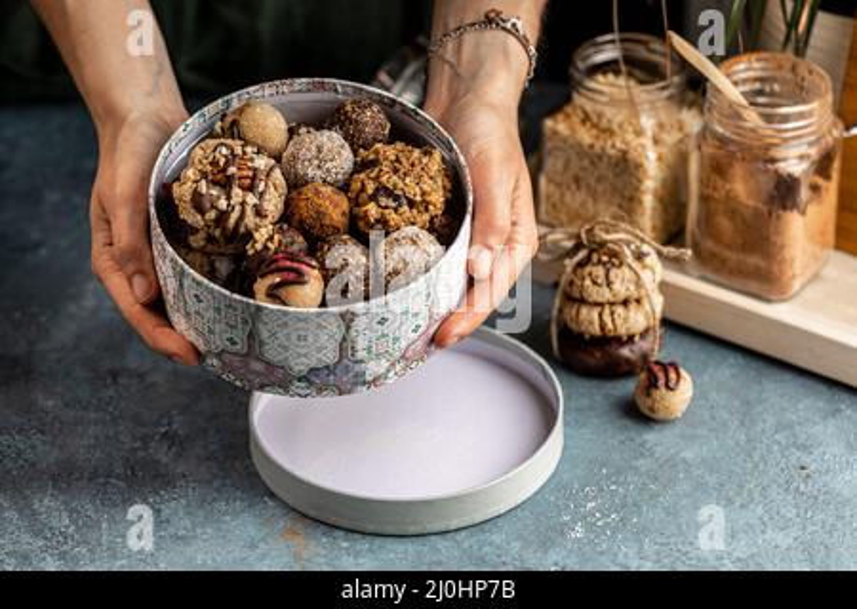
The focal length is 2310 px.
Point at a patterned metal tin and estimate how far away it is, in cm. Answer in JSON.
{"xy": [317, 330], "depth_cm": 118.2}
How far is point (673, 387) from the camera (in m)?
1.37
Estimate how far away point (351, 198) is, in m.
1.23
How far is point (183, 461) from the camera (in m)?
1.36
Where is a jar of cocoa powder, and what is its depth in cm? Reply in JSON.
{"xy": [766, 177], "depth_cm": 140.6}
